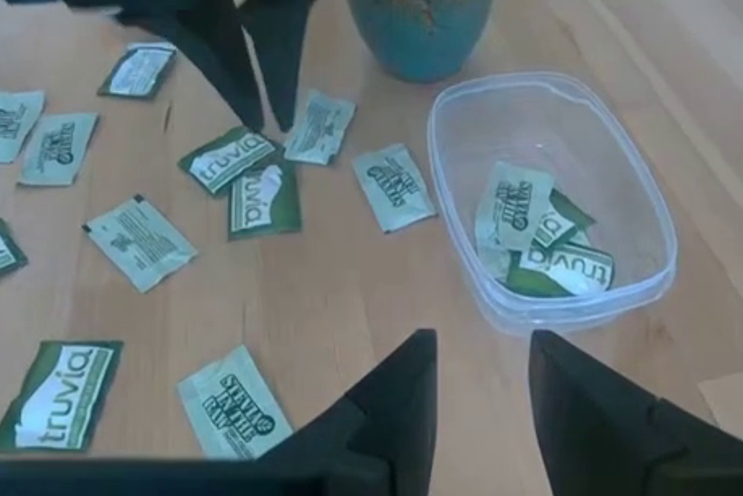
quick check: the pale packet at (390,177) left or right of the tool tip
Left, judging by the image.
Camera view: the green packet at (49,422) left or right of the gripper?
It's left for the green packet at (49,422).
wrist view, how much up or down to line the jaws with the green packet at (49,422)? No need to be exact.
8 cm down relative to the gripper axis.
What's the depth of the green packet at (49,422) in this frame? No need to be exact.
Close to 22 cm.
